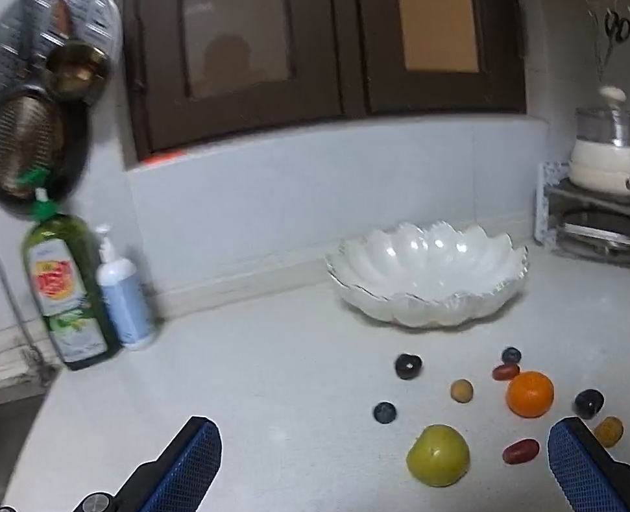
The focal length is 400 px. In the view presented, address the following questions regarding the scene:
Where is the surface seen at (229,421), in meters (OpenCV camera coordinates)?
(-0.093, 0.166, 0.381)

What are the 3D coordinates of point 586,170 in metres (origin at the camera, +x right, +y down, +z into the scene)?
(0.444, -0.159, 0.546)

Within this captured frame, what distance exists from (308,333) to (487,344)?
0.764ft

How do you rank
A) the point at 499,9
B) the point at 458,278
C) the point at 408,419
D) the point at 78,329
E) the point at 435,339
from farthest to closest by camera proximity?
the point at 499,9 → the point at 458,278 → the point at 78,329 → the point at 435,339 → the point at 408,419

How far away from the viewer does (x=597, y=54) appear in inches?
21.87

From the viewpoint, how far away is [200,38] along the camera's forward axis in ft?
1.973

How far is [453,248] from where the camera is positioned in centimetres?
63.2

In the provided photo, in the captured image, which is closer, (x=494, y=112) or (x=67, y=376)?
(x=67, y=376)

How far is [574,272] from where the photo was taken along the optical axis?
567mm

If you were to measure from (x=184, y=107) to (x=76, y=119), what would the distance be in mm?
188

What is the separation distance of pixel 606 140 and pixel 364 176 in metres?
0.416

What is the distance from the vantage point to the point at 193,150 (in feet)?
2.010

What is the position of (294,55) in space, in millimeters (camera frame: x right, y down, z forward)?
(-47, -347, 630)

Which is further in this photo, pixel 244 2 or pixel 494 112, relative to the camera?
pixel 494 112

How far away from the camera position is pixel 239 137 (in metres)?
0.652

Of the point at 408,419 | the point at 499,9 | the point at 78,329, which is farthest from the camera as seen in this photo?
the point at 499,9

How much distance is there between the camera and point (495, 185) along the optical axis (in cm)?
70.1

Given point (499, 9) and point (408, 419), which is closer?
point (408, 419)

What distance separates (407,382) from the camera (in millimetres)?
394

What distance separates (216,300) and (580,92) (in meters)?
0.835

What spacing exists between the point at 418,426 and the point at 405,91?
58.4 centimetres

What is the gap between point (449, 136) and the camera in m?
0.654

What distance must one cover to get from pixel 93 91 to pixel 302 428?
54.8 cm
